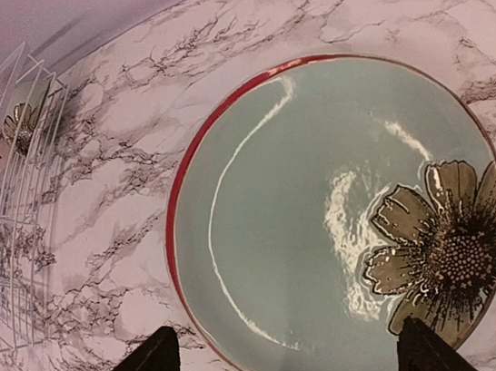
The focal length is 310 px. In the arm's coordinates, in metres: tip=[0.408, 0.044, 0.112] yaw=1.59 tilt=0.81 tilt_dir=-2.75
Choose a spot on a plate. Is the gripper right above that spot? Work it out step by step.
Plate: pixel (338, 209)
Where the gripper would land: (335, 314)
Gap right in the picture ≈ 0.003 m
Gap up in the picture ≈ 0.061 m
Picture right, in the arm's axes = (cos(yaw), sin(yaw)) = (cos(1.59), sin(1.59)) = (-0.019, 1.000)
Picture up, in the arm's axes = (-sin(yaw), cos(yaw)) = (-1.000, -0.019)
Move = gap right × picture right + gap up × picture up = 0.003 × (-0.019, 1.000) + 0.061 × (-1.000, -0.019) = (-0.061, 0.002) m
New position = tip + move = (0.408, 0.044) + (-0.061, 0.002) = (0.347, 0.046) m
Length of the move = √((-0.061)² + 0.002²) = 0.061 m
Lined up (within 0.02 m)? 0.061 ≥ 0.02, so no
